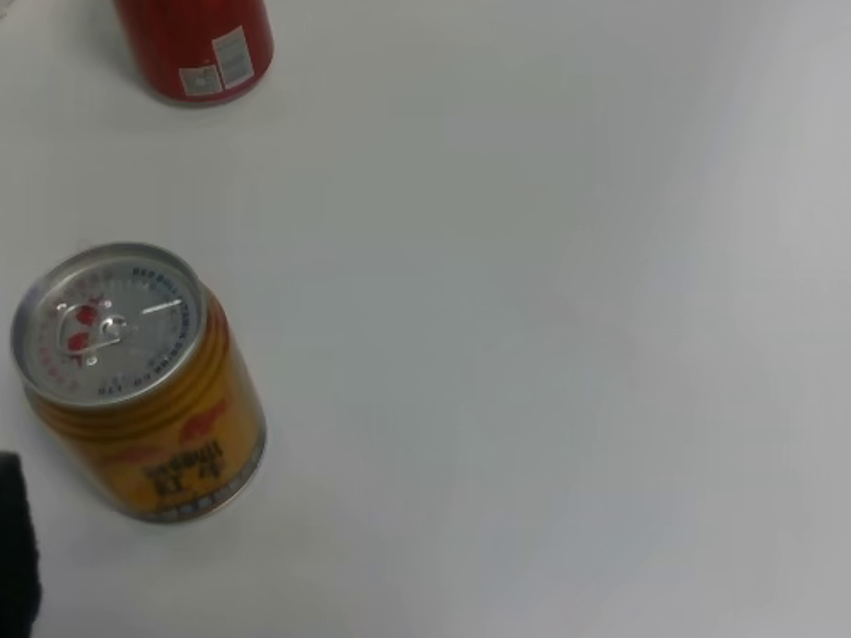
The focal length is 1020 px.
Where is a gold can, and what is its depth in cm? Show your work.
Pixel: (133, 376)
Opposite edges: (67, 447), (223, 312)
Size in pixels = √((223 - 67)² + (447 - 312)²) = 206 px
True size ≈ 6.1 cm
Distance = focal length × true size / size in pixels = 1020 × 6.1 / 206 = 30.2 cm
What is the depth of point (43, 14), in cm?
53.0
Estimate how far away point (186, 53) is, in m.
0.459
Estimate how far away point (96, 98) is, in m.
0.496
